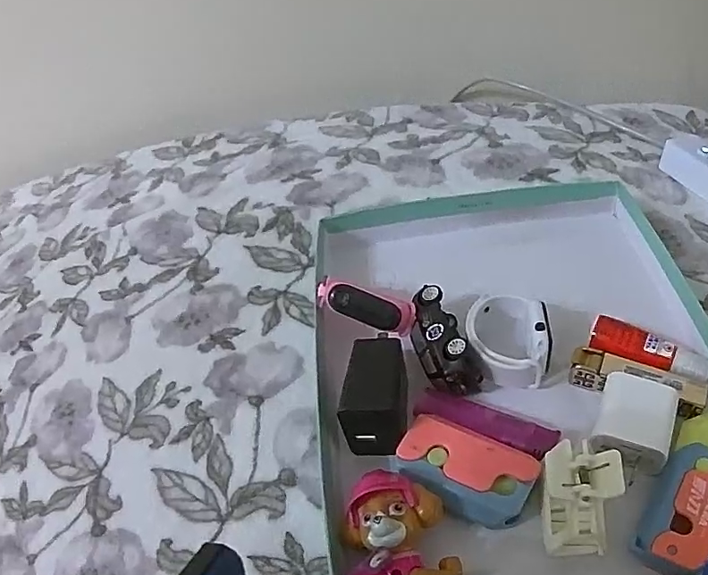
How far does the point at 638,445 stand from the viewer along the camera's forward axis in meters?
0.234

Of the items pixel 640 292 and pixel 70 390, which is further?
pixel 70 390

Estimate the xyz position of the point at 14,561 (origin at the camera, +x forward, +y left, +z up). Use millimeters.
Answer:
(284, 238, -162)

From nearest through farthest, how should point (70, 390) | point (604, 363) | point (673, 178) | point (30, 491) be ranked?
point (604, 363), point (30, 491), point (70, 390), point (673, 178)

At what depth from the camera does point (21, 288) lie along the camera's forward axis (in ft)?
1.637

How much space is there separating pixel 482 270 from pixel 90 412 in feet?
0.975

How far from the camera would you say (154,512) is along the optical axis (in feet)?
0.962

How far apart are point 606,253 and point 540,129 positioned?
0.194m

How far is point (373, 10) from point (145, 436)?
474 millimetres

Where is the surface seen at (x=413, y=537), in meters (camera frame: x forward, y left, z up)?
(0.229, -0.024, -0.112)

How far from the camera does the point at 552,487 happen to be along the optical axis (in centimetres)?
21.3

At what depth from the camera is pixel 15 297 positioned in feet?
1.609

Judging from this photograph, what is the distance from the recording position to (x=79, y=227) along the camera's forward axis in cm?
55.0

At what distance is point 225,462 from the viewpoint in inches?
12.14

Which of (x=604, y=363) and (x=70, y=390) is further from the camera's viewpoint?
(x=70, y=390)

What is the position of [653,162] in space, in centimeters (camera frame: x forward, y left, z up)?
(45.2, -27.1, 12.8)

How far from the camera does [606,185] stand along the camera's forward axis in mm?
386

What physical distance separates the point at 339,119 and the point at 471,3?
0.190m

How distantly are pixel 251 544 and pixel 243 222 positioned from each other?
0.280m

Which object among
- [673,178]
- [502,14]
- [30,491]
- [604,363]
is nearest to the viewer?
[604,363]

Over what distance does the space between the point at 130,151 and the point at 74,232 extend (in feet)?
0.506

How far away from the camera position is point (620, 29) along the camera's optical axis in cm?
51.5

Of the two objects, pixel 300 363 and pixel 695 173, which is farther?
pixel 695 173
